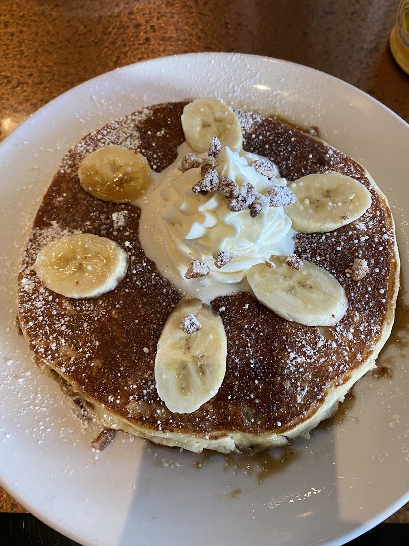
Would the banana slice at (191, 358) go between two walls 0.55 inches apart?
No.

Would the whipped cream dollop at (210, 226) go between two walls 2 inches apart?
No.

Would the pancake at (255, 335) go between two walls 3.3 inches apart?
No.

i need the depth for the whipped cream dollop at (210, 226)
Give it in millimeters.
Looks like 235 millimeters.

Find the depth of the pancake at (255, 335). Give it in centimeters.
Roughly 23.9 centimeters from the viewpoint.

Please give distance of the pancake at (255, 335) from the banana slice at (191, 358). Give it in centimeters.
3.6 centimeters or so.

